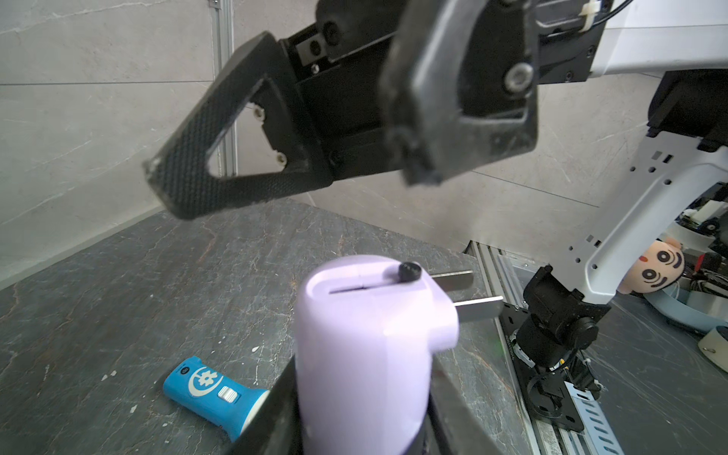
What is the direct line distance between the surface at (294,402) and the surface at (334,224)? A rough figure will do. Say it as you would aloud.
Answer: fifty-seven centimetres
What's the camera depth reading for the surface at (550,426)? A rough figure will do. Say it as you would aloud.
Answer: thirty-four centimetres
Where along the depth axis is the surface at (618,135), counting from the camera? A rough figure will do. Say it as you would aloud.
Answer: fifty-five centimetres
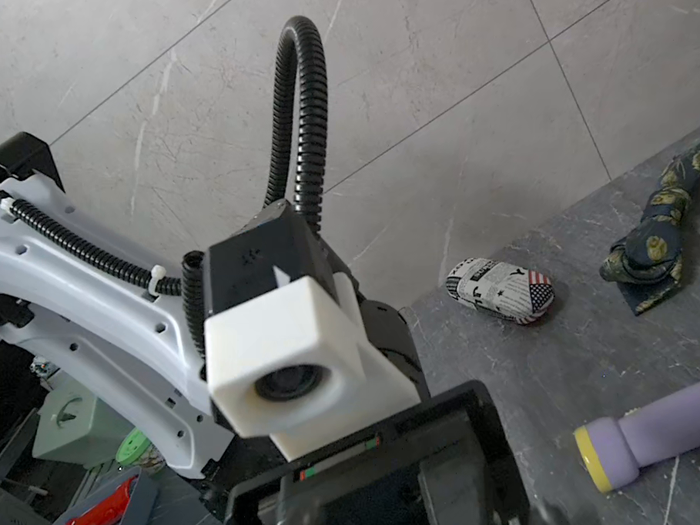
What is the direct line distance between the surface at (597,178) and the surface at (593,368)? A rough figure will do. Say it as you would aloud.
Answer: thirty-five centimetres
What's the camera depth reading for the surface at (175,36)? A rough figure will do. Say it as you would aloud.
Answer: sixty-five centimetres
Where along the depth axis is the surface at (43,348), counting from the camera? A rough figure will do. Say it as you would aloud.
Answer: forty-three centimetres
